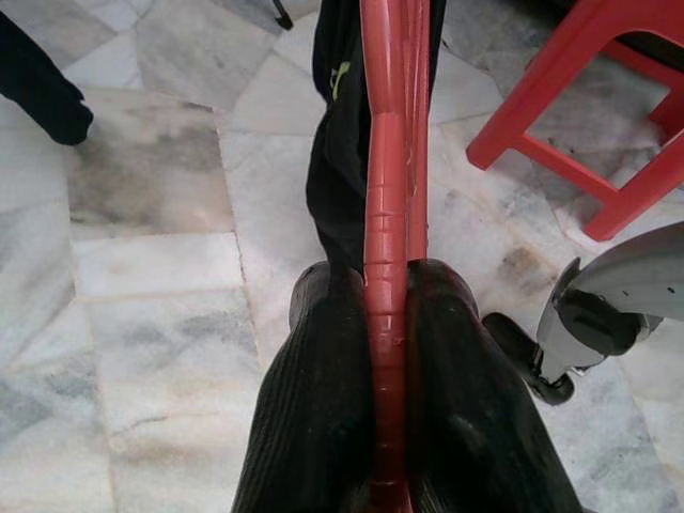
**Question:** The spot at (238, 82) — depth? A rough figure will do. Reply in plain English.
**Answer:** Depth: 95 centimeters.

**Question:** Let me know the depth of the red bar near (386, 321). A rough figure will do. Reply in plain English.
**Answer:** Approximately 8 centimeters.

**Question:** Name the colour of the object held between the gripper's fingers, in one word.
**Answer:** red

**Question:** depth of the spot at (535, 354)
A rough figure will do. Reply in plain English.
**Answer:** The spot at (535, 354) sits about 70 centimeters away.

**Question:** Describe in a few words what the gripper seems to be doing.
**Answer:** gripping a red plastic object

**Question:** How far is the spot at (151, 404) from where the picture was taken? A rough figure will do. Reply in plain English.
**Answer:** It's 74 centimeters away.

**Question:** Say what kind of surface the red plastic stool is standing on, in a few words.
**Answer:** a marble tile floor

